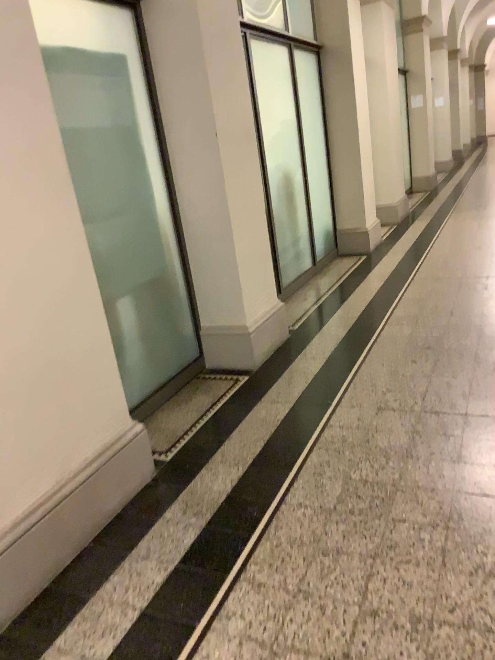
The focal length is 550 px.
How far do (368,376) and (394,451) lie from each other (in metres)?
0.82

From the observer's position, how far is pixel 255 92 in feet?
14.3

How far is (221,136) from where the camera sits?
123 inches

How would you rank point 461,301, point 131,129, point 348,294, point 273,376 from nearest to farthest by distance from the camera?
1. point 131,129
2. point 273,376
3. point 461,301
4. point 348,294

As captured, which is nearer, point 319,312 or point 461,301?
point 461,301

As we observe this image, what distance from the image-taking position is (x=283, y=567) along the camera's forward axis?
5.89 ft

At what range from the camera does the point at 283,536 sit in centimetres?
193

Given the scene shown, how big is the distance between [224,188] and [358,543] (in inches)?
81.6

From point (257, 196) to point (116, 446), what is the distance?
199 centimetres

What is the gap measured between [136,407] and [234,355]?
770 mm

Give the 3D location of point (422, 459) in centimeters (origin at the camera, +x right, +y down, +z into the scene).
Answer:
(73, 56, 226)

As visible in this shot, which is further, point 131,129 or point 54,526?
point 131,129

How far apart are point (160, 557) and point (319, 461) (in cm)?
78

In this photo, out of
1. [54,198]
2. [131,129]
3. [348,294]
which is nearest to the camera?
[54,198]

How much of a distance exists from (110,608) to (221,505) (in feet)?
1.87

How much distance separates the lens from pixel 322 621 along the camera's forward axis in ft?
5.17

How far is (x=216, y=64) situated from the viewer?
3.08 metres

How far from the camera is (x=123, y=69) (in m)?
2.93

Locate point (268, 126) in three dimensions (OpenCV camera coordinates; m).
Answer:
(0.19, -1.67, 4.67)

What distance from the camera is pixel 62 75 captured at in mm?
2381

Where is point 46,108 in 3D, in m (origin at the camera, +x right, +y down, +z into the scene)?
(-0.70, -0.76, 1.93)

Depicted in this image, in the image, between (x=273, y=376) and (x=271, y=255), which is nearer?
(x=273, y=376)

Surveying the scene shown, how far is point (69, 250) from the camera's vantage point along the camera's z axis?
6.72 ft
